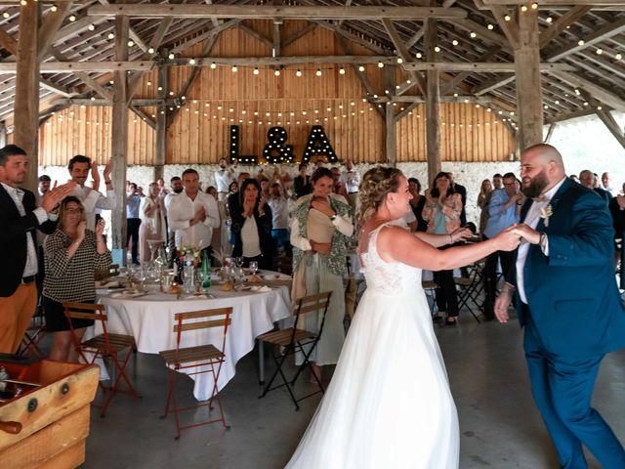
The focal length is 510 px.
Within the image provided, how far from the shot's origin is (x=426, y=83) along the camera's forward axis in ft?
35.0

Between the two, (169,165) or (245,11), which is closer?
(245,11)

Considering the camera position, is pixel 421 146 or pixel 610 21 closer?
pixel 610 21

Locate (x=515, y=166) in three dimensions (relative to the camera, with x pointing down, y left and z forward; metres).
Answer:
(-2.26, -6.75, 16.83)

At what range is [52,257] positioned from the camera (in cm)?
383

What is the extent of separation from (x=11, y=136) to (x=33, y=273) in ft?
48.5

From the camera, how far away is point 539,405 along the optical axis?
8.96ft

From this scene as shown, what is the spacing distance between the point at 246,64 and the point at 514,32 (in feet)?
34.7

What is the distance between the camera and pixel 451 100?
52.6ft

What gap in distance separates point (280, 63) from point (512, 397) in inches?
521

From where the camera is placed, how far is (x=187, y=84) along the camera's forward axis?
52.2 ft

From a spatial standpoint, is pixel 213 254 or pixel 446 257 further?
pixel 213 254

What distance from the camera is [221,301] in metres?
3.94

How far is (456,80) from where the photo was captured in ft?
44.1

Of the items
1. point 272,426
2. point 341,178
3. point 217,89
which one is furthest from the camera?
point 217,89

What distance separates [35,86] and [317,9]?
16.3ft

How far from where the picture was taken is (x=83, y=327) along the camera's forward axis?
157 inches

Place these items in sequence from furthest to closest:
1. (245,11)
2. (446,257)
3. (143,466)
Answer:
(245,11)
(143,466)
(446,257)

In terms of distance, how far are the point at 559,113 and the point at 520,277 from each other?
47.5 ft

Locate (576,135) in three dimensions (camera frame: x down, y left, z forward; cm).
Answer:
(-304, -811, 1552)

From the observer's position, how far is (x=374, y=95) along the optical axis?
15867 mm

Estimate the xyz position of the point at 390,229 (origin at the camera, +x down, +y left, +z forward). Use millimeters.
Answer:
(-26, -376, 2447)

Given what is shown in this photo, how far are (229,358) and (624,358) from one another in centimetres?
385
